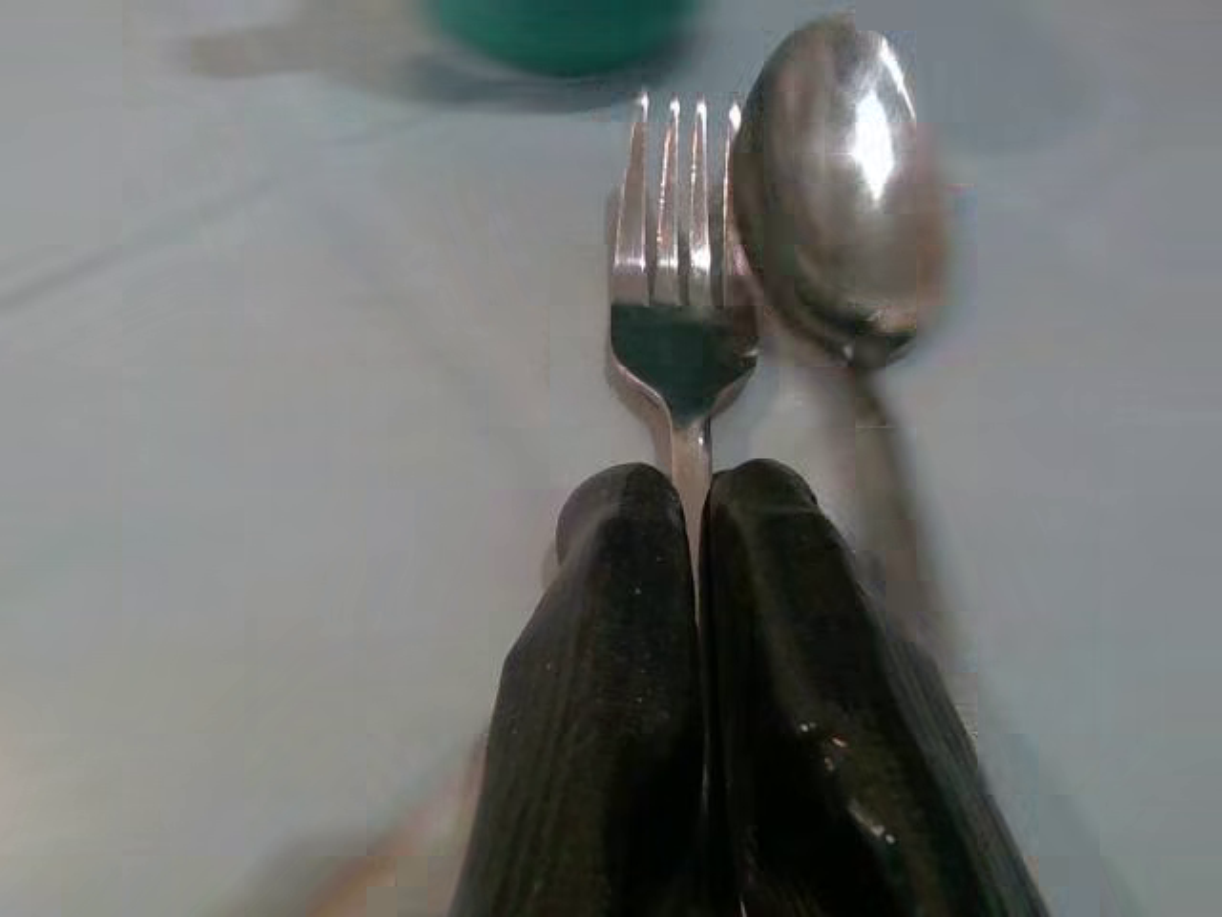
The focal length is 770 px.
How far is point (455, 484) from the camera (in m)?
0.107
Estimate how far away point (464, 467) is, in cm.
10.9
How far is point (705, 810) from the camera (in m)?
0.066
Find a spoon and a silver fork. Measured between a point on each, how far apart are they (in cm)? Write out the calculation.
Spoon: pixel (837, 182), depth ≈ 12.5 cm
Silver fork: pixel (684, 339), depth ≈ 12.3 cm
Offset across the image ≈ 3.6 cm
Depth offset = 12.5 - 12.3 = 0.2 cm
Total distance = √(offset across the image² + depth offset²) = √(3.6² + 0.2²) = 3.6 cm
